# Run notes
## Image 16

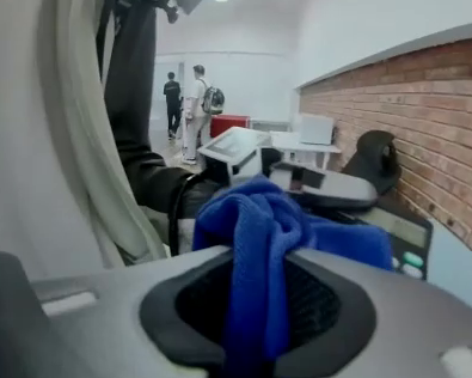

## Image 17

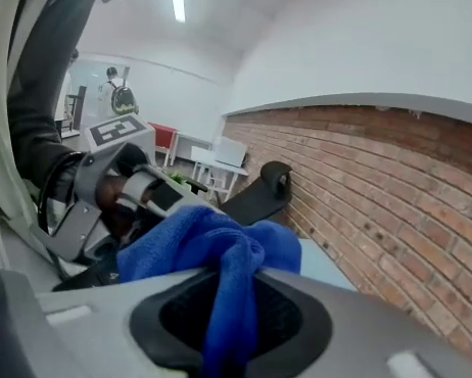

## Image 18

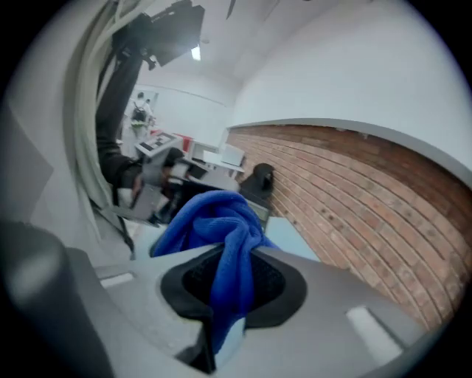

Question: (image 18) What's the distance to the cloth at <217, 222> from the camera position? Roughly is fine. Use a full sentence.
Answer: From the look of it, the cloth at <217, 222> is 10 centimetres from the camera.

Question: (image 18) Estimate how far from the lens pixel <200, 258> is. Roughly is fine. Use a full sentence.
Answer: The picture puts pixel <200, 258> at a depth of 7 centimetres.

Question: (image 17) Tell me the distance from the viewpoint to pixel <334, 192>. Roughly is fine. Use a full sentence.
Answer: Pixel <334, 192> sits 66 centimetres from the camera.

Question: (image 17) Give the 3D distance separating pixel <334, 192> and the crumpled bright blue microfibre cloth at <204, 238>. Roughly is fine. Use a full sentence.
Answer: The straight-line distance between pixel <334, 192> and the crumpled bright blue microfibre cloth at <204, 238> is 74 centimetres.

